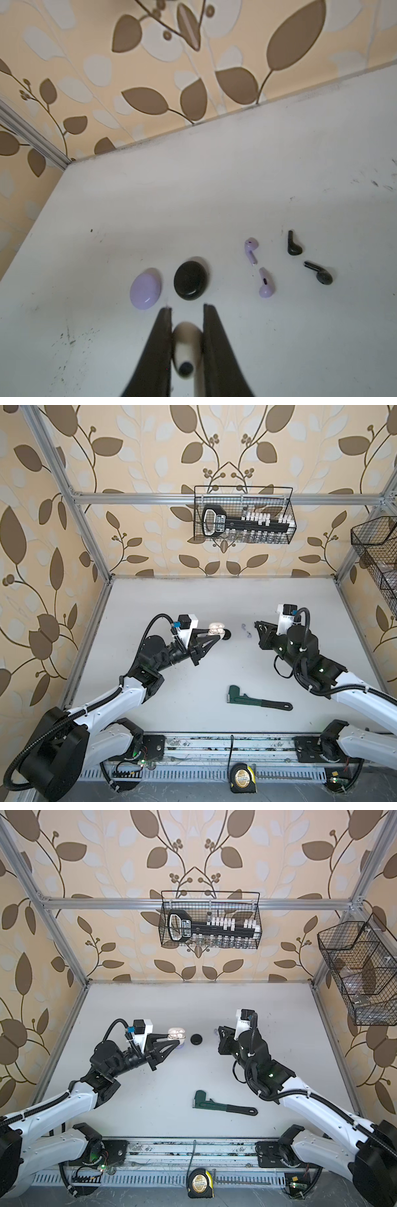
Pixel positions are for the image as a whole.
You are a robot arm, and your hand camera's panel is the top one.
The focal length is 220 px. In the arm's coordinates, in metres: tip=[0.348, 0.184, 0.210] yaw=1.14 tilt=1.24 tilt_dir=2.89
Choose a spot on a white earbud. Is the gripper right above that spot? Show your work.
White earbud: at (184, 347)
Spot straight below the gripper: (272, 369)
Error right in the image: about 0.009 m (as if seen from straight overhead; perspective puts the point's pixel left of the landing spot)
Error up in the image: about -0.011 m (as if seen from straight overhead; perspective puts the point's pixel above the landing spot)
Image right, in the arm's axes = (cos(yaw), sin(yaw)) = (cos(1.14), sin(1.14)) = (0.418, 0.909)
Image up, in the arm's axes = (-sin(yaw), cos(yaw)) = (-0.909, 0.418)
Move = error right * image right + error up * image up = 0.009 * (0.418, 0.909) + (-0.011) * (-0.909, 0.418) = (0.014, 0.004) m
New position = tip + move = (0.348, 0.184) + (0.014, 0.004) = (0.362, 0.188) m
Distance to move = sqrt(0.014^2 + 0.004^2) = 0.015 m
Lined up (within 0.02 m)? 0.015 < 0.02, so yes
